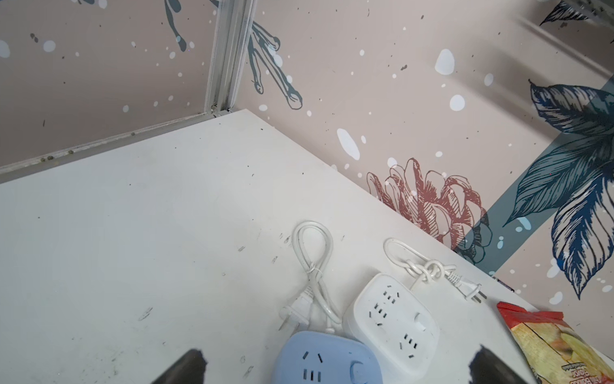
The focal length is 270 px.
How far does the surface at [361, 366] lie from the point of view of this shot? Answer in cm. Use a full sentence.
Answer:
From the lens, the surface at [361, 366] is about 23.6 cm away.
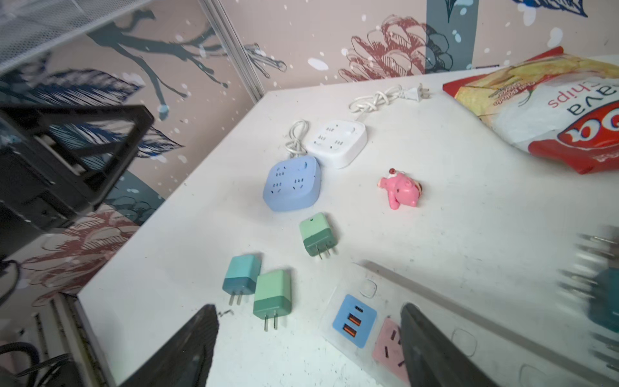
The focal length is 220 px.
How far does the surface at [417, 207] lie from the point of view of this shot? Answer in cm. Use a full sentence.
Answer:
From the lens, the surface at [417, 207] is about 29.5 cm away.
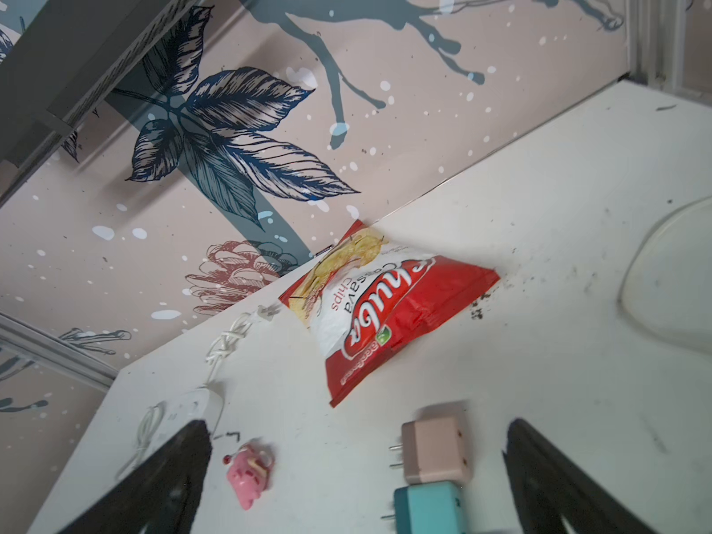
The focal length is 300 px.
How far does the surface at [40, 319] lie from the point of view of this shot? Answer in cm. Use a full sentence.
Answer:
From the lens, the surface at [40, 319] is about 65.9 cm away.
